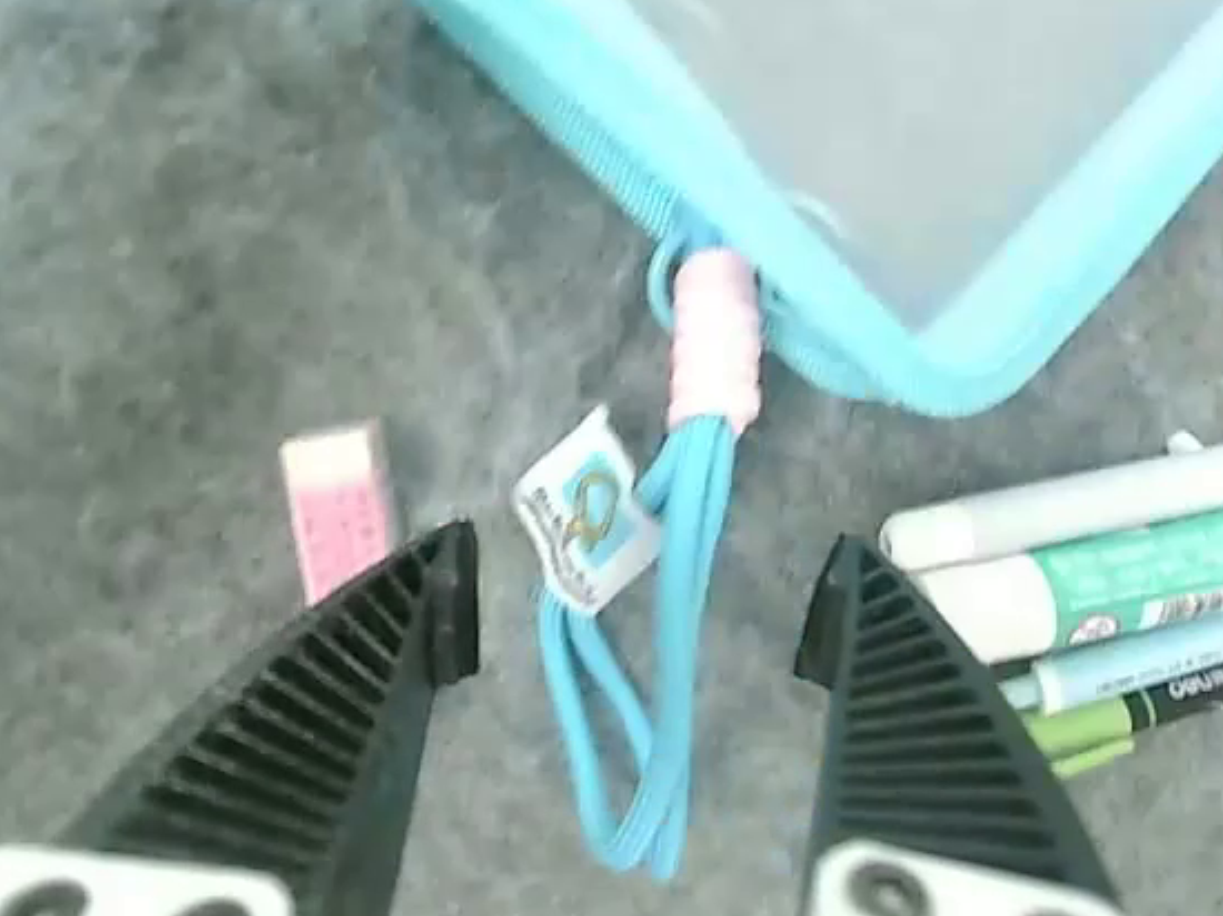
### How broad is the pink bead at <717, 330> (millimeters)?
16

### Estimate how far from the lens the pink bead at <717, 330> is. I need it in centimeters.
17.5

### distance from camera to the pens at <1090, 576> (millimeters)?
188

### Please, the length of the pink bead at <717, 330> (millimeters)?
30

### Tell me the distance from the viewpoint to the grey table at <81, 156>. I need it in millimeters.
181

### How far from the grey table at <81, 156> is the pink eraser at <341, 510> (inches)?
3.1

